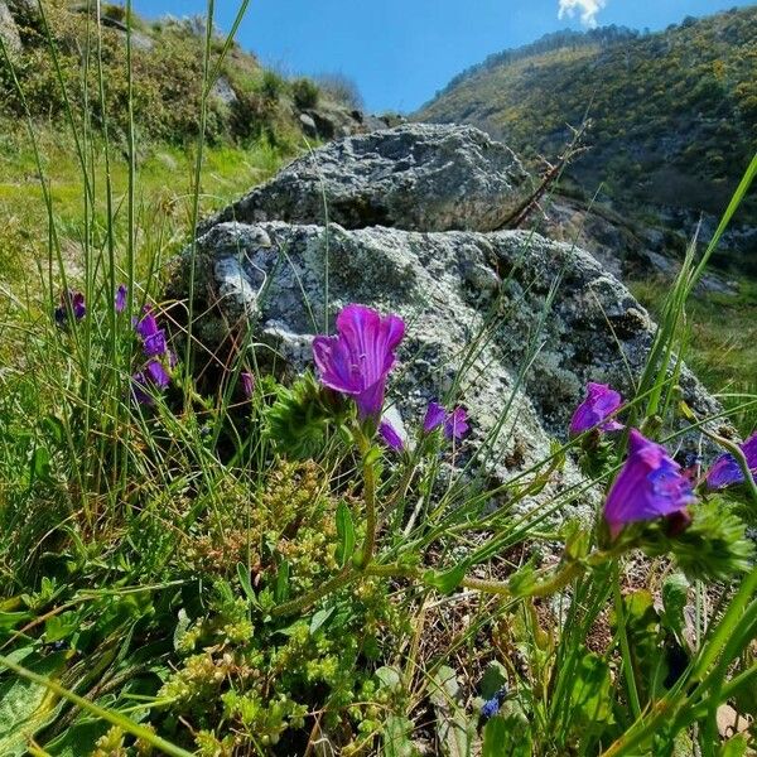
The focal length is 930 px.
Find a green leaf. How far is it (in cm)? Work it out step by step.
Location: (591, 692)
Edge pixels: (589, 726), (591, 652)
Span in pixels = sqrt((591 - 589)^2 + (726 - 652)^2) = 74 px
Actual span: about 2.2 cm
Depth = focal length * actual span / span in pixels = 930 * 2.2 / 74 = 27.6 cm
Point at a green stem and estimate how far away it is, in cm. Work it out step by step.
Location: (625, 642)
Edge pixels: (613, 563), (636, 718)
Span in pixels = sqrt((636 - 613)^2 + (718 - 563)^2) = 157 px
Actual span: about 4.2 cm
Depth = focal length * actual span / span in pixels = 930 * 4.2 / 157 = 24.9 cm
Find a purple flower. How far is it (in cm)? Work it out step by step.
Location: (360, 356)
Edge pixels: (360, 416), (367, 308)
Span in pixels = sqrt((367 - 360)^2 + (416 - 308)^2) = 108 px
Actual span: about 2.9 cm
Depth = focal length * actual span / span in pixels = 930 * 2.9 / 108 = 25.0 cm
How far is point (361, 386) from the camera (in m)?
0.246
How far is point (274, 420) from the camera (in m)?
0.251
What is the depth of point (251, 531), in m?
0.316
